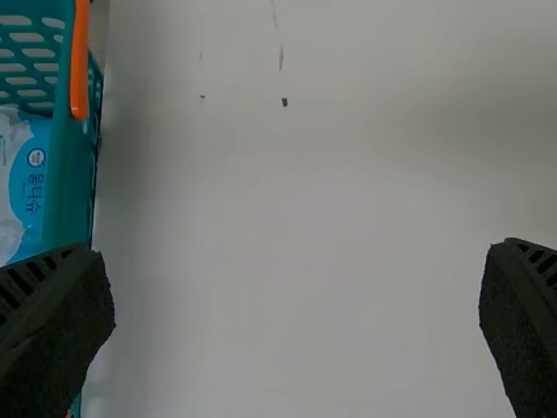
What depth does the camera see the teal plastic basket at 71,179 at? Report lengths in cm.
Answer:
around 30.4 centimeters
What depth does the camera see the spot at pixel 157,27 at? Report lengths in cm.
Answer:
around 38.3 centimeters
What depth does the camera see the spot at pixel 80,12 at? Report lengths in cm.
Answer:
around 31.2 centimeters
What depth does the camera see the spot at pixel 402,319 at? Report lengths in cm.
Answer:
around 32.0 centimeters
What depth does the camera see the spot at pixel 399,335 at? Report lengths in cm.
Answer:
around 31.7 centimeters
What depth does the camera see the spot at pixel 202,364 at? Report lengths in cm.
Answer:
around 32.0 centimeters
